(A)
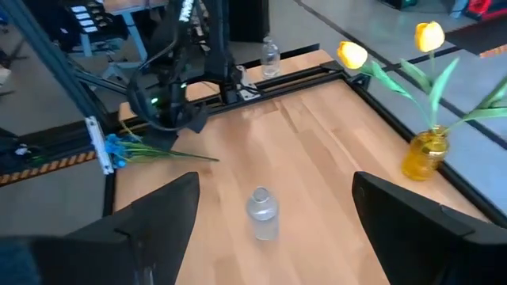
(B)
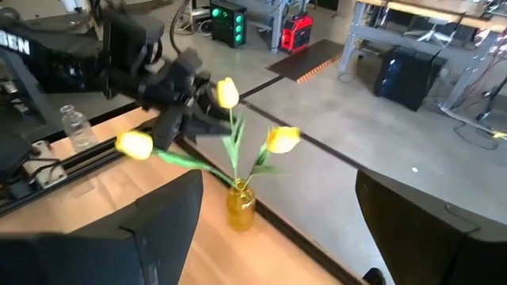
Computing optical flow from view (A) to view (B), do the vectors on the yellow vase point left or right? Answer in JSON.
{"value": "left"}
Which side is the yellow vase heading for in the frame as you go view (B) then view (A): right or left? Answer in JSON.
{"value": "right"}
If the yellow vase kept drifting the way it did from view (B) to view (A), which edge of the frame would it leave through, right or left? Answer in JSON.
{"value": "right"}
